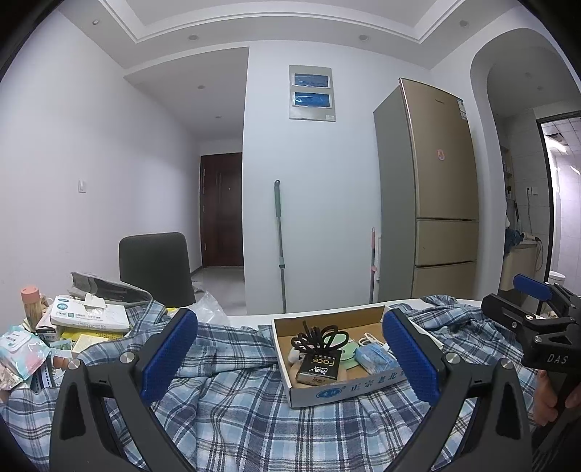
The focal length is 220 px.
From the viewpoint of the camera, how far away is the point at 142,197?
1.986 metres

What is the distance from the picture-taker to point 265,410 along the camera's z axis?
0.703 feet

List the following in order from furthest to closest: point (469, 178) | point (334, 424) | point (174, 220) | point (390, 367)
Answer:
point (174, 220) > point (469, 178) > point (390, 367) > point (334, 424)

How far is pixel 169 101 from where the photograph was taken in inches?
78.86

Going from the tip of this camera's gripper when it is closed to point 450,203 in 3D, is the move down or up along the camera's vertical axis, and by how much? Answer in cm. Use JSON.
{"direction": "up", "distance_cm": 26.2}

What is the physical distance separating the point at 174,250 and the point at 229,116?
105.61 inches

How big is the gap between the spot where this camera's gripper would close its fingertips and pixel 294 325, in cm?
28.1

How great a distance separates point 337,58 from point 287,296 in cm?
189.0

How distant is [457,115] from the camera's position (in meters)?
0.896

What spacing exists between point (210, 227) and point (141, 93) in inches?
106.81

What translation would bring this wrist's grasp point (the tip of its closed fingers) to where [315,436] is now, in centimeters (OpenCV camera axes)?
(2.7, 16.8, 4.1)

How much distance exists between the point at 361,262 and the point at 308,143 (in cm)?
88.7

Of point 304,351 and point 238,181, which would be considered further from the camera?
point 238,181

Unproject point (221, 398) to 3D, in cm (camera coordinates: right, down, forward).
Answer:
(-8.8, 19.6, 22.7)

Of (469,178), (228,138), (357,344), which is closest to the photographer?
(357,344)

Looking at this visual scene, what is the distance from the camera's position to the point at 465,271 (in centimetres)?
102.9

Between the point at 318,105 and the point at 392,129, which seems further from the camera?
the point at 318,105

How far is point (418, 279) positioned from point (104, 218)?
90.19 inches

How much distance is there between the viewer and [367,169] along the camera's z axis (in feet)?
4.649

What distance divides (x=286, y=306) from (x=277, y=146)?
107.6cm

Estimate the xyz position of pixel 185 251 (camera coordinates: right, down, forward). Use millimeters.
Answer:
(-505, 31, 993)

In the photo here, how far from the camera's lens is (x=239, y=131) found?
3.425m

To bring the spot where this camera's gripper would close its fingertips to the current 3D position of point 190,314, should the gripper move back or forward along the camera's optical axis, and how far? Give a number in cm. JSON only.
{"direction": "back", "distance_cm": 3.1}

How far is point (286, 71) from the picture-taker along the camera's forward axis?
129.1 centimetres

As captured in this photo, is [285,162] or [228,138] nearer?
[285,162]

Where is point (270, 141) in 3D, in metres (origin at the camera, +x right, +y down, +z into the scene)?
(-0.131, -0.686, 1.363)

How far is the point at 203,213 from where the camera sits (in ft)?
12.855
